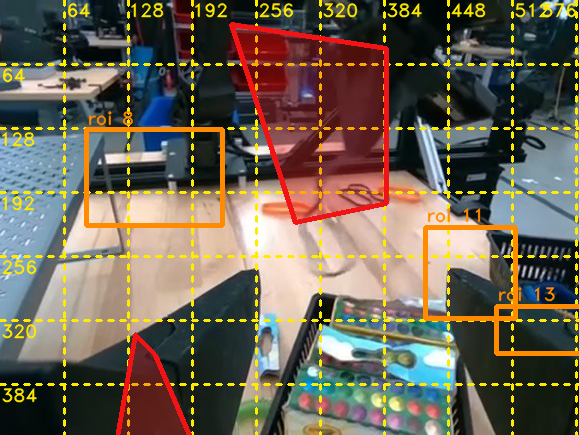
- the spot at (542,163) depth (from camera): 3.296 meters
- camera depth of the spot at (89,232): 0.503 meters
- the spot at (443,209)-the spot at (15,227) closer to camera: the spot at (15,227)
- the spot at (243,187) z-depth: 0.631 meters
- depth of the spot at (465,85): 0.266 meters
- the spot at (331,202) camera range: 0.588 meters
